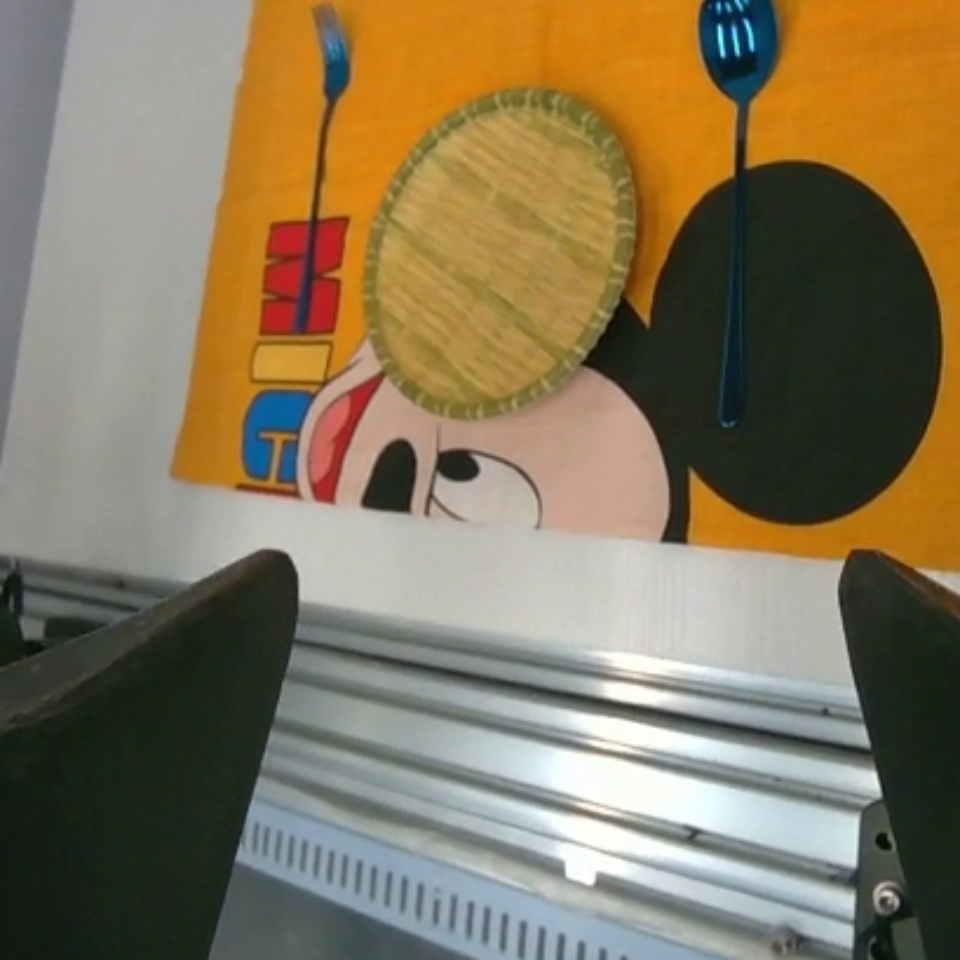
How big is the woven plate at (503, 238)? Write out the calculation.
Physical size ≈ 17.6 cm
Opposite edges: (423, 404), (575, 100)
Size in pixels = sqrt((575 - 423)^2 + (404 - 100)^2) = 340 px
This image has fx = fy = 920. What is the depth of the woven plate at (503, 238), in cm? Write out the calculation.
Depth = focal length * physical size / size in pixels = 920 * 17.6 / 340 = 47.6 cm
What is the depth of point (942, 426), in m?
0.365
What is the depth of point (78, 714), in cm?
8.5
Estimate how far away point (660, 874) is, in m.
0.403
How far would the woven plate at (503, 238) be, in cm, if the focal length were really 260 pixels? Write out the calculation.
Depth = focal length * physical size / size in pixels = 260 * 17.6 / 340 = 13.5 cm
